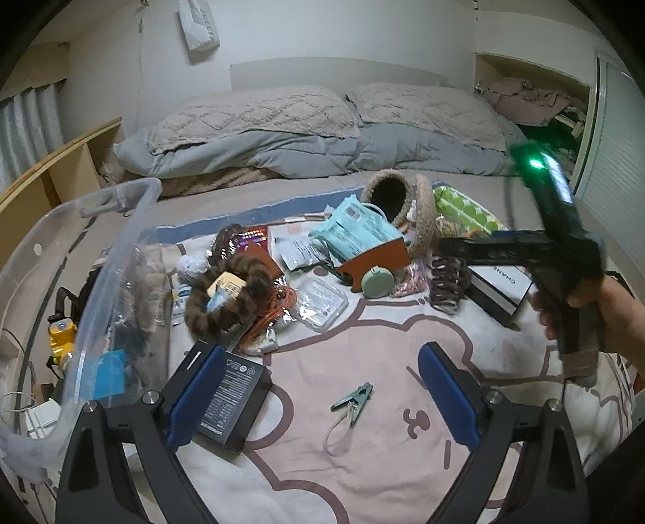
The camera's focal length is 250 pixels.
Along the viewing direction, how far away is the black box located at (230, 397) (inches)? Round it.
9 in
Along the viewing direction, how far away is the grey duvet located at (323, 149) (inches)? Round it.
27 in
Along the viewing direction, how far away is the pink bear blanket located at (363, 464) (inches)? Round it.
8 in
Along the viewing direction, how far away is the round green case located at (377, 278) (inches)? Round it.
14 in
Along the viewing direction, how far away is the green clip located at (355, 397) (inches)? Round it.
10 in
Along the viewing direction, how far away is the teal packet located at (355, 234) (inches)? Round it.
15 in
